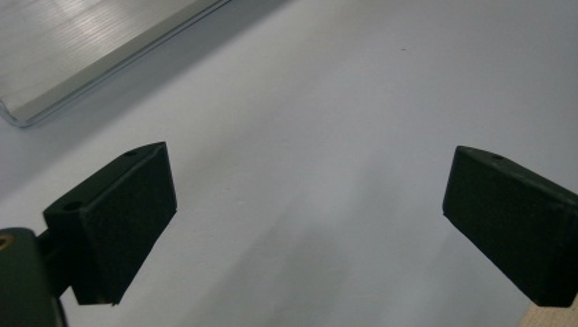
camera to the point at [344, 70] distance pls
Measure in centimetres. Answer: 19.6cm from the camera.
camera to the point at [424, 169] distance pls
Measure in centimetres. Answer: 15.3cm from the camera.
camera to the point at [470, 143] distance pls
Measure in centimetres. Answer: 15.9cm from the camera.
camera to the point at [229, 83] distance pls
Measure in centimetres. Answer: 19.7cm from the camera.
camera to the point at [502, 245] distance pls
Measure in centimetres. Answer: 7.4cm from the camera.
camera to the point at [518, 232] distance pls
Measure in centimetres. Answer: 6.9cm from the camera.
